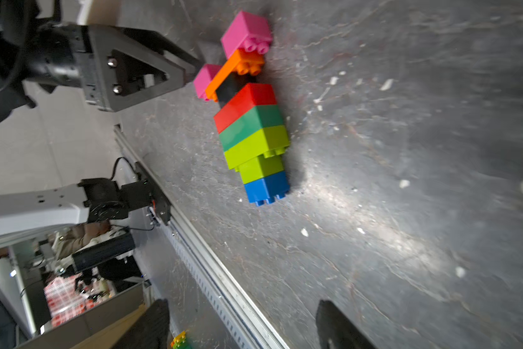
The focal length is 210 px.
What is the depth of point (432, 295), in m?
0.150
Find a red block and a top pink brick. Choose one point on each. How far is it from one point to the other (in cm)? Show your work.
Red block: pixel (256, 94), depth ≈ 19.1 cm
Top pink brick: pixel (247, 34), depth ≈ 17.8 cm
Offset across the image ≈ 4.1 cm
Depth offset = 19.1 − 17.8 = 1.3 cm
Distance = √(offset across the image² + depth offset²) = √(4.1² + 1.3²) = 4.3 cm
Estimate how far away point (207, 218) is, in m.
0.377
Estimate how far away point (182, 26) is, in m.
0.298
